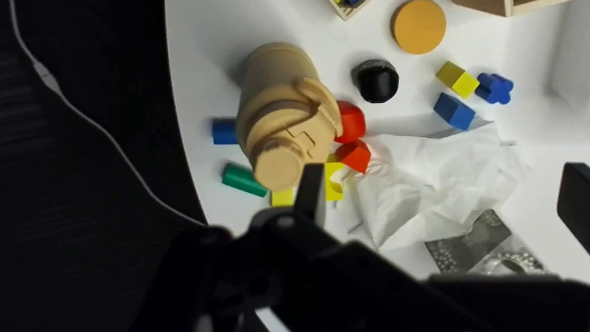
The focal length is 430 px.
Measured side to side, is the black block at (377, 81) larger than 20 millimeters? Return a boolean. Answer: true
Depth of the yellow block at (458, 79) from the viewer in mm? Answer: ~566 millimeters
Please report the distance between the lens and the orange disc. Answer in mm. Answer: ~573 millimeters
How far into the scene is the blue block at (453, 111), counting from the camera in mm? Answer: ~584 millimeters
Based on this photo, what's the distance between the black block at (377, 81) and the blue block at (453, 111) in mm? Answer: ~113 millimeters
